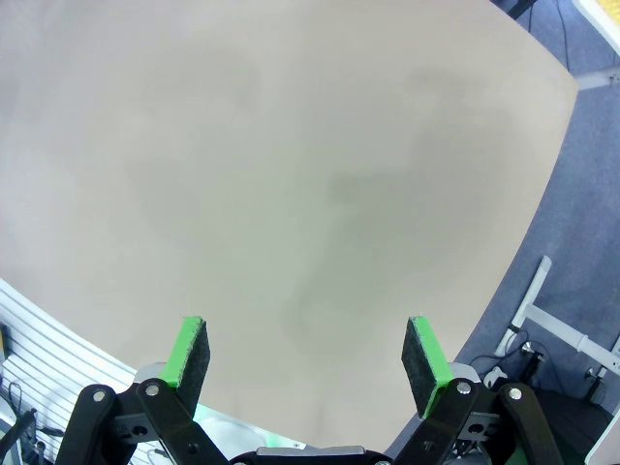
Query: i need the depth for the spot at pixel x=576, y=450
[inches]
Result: 31.4
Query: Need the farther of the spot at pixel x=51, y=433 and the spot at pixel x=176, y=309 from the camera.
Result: spot at pixel x=51, y=433
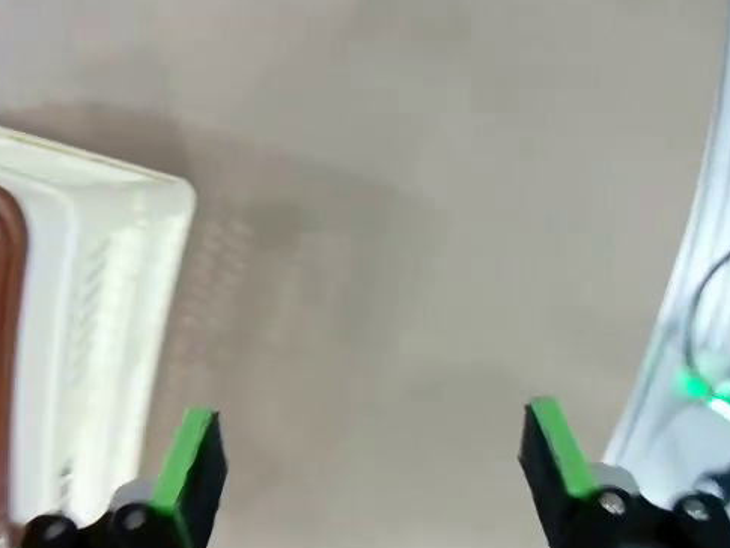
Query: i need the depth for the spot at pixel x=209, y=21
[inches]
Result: 12.9
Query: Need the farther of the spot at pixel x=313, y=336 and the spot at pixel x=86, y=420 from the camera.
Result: spot at pixel x=313, y=336
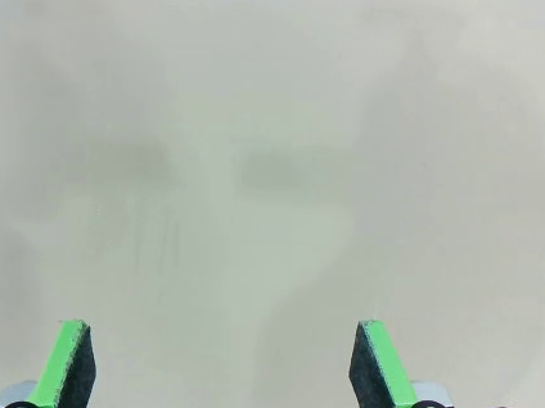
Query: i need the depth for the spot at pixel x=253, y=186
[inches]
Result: 12.6
